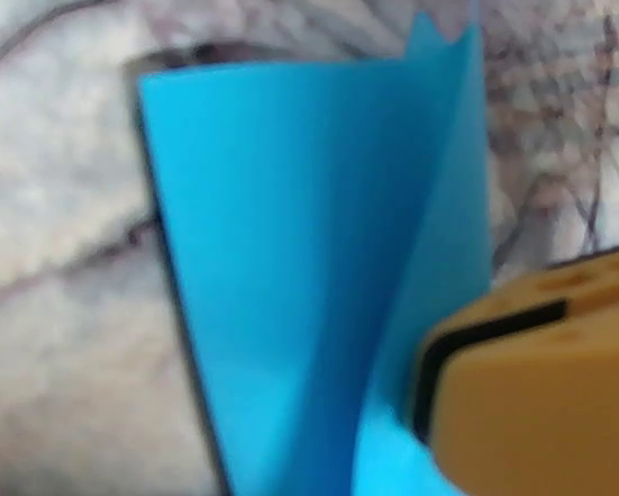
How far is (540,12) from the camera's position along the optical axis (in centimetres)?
19.1

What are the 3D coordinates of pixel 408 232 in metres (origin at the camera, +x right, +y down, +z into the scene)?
(0.015, -0.003, 0.117)

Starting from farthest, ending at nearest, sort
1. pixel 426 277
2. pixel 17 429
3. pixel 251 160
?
pixel 426 277 > pixel 251 160 > pixel 17 429

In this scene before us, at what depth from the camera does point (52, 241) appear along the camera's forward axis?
0.073 meters

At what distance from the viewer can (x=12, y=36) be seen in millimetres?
70

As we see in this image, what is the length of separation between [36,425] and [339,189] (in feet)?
0.180

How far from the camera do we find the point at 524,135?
172 millimetres

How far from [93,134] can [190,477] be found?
0.133ft

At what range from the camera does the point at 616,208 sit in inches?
9.28

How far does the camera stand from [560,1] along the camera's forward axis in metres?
0.206

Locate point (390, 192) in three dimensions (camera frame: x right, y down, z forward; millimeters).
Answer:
(12, -9, 116)

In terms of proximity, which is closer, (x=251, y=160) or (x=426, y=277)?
(x=251, y=160)

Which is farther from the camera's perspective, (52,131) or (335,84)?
(335,84)

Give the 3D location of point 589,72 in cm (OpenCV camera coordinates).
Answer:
(8.7, -5.6, 22.1)

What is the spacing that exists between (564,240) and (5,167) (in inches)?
6.17

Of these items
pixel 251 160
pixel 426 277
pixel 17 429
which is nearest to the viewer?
pixel 17 429

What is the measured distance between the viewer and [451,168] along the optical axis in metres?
0.127

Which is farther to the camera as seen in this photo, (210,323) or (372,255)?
(372,255)

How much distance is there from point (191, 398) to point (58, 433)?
0.74 inches

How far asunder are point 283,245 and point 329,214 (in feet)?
0.035

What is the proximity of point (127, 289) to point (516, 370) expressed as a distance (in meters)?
0.043

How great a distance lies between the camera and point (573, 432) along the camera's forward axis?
0.075 meters

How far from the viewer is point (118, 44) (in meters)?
0.080
